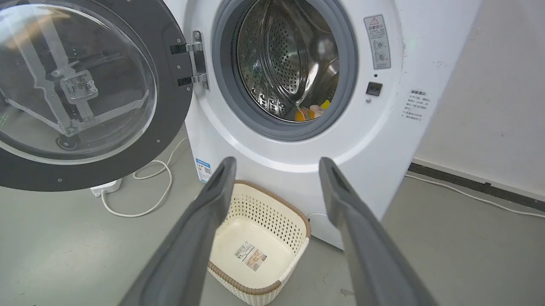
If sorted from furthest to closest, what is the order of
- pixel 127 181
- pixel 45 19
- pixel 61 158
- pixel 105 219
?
1. pixel 127 181
2. pixel 105 219
3. pixel 61 158
4. pixel 45 19

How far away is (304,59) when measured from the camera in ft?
2.540

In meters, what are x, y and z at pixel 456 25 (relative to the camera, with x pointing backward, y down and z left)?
(-0.258, -0.165, -0.242)

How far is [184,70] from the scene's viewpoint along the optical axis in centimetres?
50.0

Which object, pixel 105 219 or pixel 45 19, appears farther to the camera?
pixel 105 219

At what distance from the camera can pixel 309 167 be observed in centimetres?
51.3

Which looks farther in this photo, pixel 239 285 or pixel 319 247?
pixel 319 247

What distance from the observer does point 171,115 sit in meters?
0.521

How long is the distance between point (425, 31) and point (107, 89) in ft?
1.716

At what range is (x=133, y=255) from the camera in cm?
60.0

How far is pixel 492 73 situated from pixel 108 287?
4.256ft

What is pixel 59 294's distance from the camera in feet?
1.651

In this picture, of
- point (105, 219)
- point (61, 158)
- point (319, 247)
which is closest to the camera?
point (61, 158)

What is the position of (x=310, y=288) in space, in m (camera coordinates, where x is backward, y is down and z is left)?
(-0.539, 0.361, -0.103)

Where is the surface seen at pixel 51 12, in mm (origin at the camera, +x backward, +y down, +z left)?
(-298, -217, 341)

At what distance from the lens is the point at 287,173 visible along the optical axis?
21.52 inches

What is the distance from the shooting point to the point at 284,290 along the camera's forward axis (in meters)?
0.535

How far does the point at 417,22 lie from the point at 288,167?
0.381 meters

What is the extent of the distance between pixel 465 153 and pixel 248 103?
84.3cm

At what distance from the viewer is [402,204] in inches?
30.24

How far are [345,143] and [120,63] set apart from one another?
17.93 inches

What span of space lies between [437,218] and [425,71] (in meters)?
0.656

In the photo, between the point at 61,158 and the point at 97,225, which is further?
the point at 97,225
